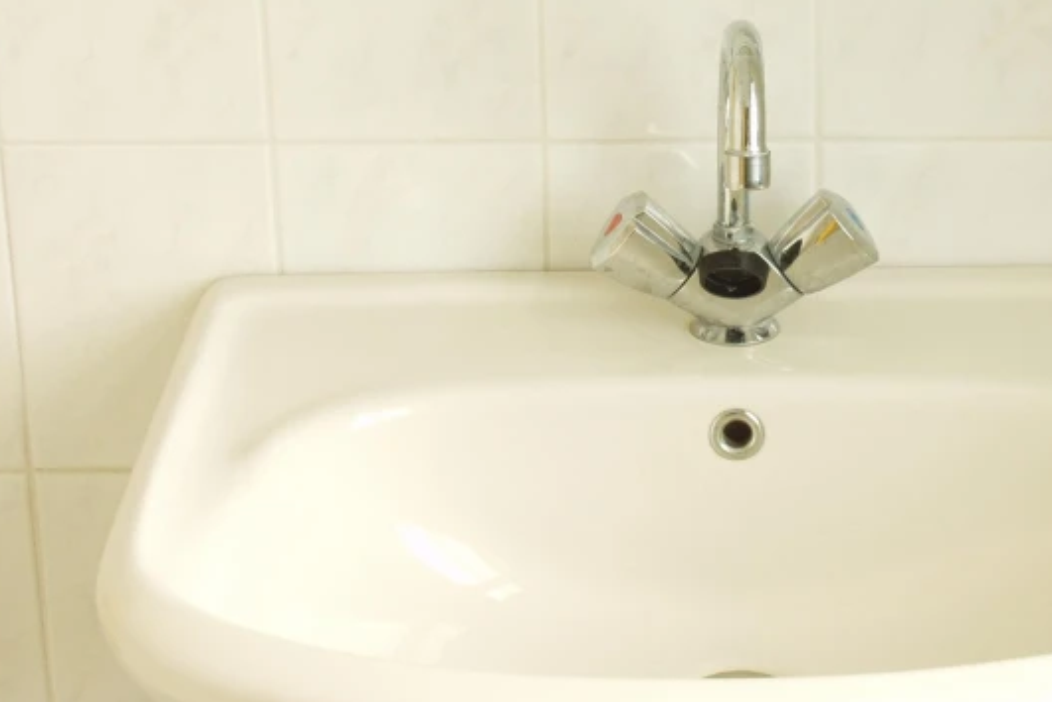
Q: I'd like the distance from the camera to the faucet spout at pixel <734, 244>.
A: 1.45 metres
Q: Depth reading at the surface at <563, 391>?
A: 1.44 metres
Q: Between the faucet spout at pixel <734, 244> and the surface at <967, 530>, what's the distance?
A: 0.20 metres
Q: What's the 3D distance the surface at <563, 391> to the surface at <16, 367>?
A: 0.34 metres
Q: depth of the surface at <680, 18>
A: 1.51 metres
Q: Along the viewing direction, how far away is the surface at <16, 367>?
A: 1.56 metres
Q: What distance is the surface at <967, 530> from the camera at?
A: 1.45 metres
